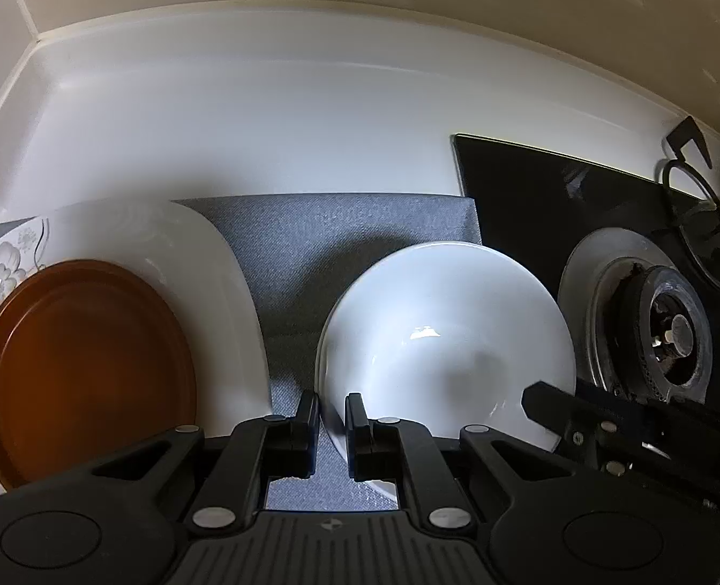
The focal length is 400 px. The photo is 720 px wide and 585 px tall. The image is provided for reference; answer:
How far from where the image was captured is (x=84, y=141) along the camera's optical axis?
0.802 ft

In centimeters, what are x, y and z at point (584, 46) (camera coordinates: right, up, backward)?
(22.1, 23.9, -29.1)

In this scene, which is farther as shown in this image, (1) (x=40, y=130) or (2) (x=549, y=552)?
(1) (x=40, y=130)

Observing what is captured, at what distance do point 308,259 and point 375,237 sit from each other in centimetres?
4.4

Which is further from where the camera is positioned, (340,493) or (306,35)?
(306,35)

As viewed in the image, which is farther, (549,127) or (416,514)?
(549,127)

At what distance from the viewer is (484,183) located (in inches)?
11.34

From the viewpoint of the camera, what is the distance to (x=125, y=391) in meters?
0.185

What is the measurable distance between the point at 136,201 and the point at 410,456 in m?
0.194

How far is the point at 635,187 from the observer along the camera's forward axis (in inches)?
13.05

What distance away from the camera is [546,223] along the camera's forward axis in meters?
0.288

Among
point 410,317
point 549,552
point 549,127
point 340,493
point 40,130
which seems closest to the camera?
point 549,552

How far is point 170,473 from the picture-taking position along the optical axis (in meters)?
0.066

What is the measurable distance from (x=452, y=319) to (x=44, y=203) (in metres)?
0.286

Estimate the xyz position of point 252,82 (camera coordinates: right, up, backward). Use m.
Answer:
(-0.084, 0.171, -0.285)

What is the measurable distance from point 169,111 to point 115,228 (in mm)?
128

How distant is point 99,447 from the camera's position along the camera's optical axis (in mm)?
172

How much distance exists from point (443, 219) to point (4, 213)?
32.9 cm

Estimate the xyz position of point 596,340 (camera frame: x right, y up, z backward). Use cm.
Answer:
(17.3, -3.3, -25.5)

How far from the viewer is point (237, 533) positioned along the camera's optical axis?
0.177ft

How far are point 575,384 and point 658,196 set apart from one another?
0.323 m

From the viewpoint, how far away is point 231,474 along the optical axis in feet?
0.229

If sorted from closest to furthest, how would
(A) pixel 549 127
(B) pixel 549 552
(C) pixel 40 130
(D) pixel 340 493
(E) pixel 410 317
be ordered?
(B) pixel 549 552, (E) pixel 410 317, (D) pixel 340 493, (C) pixel 40 130, (A) pixel 549 127
